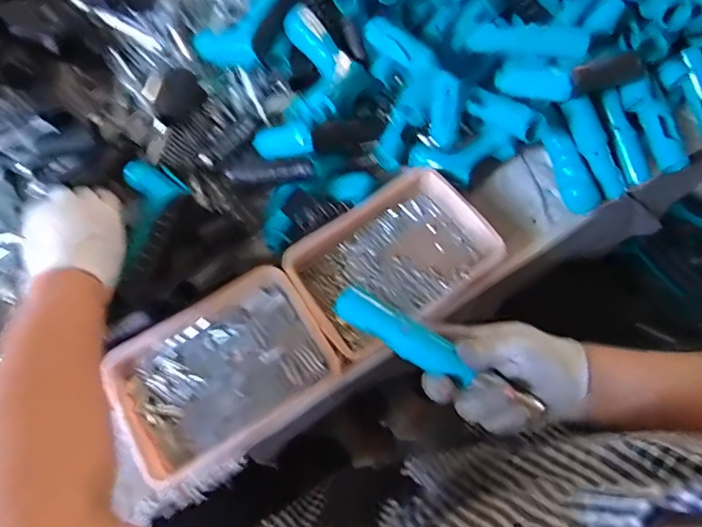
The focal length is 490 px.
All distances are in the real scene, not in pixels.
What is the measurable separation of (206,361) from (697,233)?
2.695 feet

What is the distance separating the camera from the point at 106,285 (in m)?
0.443

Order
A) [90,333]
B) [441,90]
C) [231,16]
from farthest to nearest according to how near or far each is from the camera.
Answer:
[231,16], [441,90], [90,333]

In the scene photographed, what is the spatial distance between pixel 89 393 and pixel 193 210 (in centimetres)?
22.7

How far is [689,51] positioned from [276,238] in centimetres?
52.5

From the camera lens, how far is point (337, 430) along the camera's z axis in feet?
2.859

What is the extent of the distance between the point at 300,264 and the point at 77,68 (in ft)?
1.077

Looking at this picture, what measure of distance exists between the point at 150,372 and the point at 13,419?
0.196 metres

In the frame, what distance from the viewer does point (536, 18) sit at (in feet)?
1.788

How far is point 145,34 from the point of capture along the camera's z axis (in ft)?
1.869

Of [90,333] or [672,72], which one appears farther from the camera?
[672,72]

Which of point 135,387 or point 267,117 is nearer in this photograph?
point 135,387

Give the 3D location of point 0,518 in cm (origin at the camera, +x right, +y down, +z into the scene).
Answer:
(-17.3, 12.6, 24.4)

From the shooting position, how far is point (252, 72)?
1.955 ft

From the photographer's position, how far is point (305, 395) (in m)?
0.494

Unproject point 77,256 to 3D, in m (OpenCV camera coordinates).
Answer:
(-0.237, -0.006, 0.428)

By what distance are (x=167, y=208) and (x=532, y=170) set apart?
421mm

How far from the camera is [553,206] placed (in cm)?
56.4

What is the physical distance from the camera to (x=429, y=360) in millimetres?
378

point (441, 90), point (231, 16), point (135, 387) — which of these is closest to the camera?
point (135, 387)

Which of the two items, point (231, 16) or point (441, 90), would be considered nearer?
point (441, 90)

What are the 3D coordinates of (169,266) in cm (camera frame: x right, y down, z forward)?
(-18.7, 0.3, 50.8)

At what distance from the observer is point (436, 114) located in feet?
1.802
